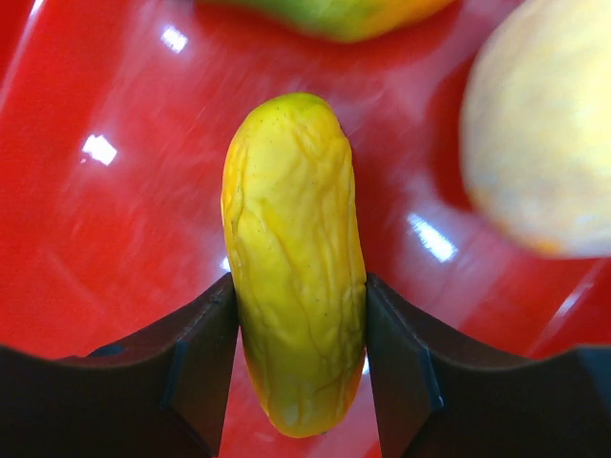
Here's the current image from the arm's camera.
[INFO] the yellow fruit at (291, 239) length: 11.3cm
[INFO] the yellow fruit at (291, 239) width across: 4.3cm
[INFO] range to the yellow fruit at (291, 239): 11.0cm
